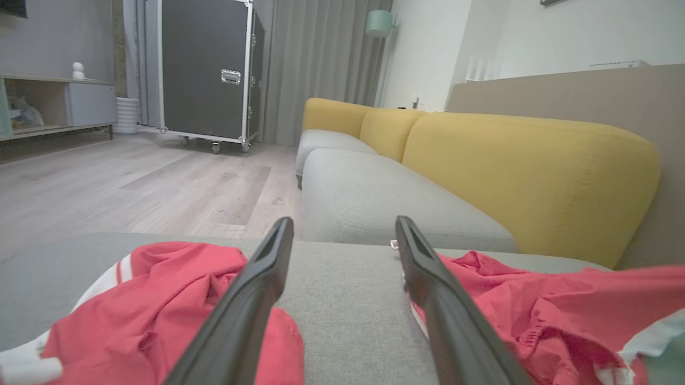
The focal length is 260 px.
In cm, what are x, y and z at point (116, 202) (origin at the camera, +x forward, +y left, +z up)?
(119.6, 105.9, 0.8)

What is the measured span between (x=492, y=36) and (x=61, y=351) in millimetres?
2283

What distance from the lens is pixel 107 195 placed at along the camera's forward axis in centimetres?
124.9

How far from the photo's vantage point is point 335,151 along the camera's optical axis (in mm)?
1415

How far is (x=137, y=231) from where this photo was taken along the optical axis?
1.012 meters

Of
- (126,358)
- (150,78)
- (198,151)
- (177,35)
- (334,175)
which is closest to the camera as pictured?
(126,358)

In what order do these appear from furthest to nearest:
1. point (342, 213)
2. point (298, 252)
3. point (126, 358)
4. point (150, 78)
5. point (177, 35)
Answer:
point (150, 78), point (177, 35), point (342, 213), point (298, 252), point (126, 358)

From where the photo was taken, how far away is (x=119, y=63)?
7.678 ft

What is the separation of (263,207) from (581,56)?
174.3cm

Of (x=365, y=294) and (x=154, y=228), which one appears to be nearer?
(x=365, y=294)

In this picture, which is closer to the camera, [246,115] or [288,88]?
[246,115]

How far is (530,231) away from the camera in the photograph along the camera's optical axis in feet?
2.424

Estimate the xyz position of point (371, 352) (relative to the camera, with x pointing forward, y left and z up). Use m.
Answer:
(0.230, -0.025, -0.131)

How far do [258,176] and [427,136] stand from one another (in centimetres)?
122.1

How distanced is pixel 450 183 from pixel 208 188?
1339 millimetres

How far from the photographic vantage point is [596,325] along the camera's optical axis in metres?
0.269

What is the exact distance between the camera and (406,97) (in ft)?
8.025

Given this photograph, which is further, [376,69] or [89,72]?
[376,69]

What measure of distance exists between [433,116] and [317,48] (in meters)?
2.357

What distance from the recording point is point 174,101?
2.163 metres

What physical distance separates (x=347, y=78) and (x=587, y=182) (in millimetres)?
3155

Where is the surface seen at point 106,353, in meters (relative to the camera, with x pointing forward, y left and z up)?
(0.147, 0.140, -0.089)

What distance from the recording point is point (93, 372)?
14.2cm
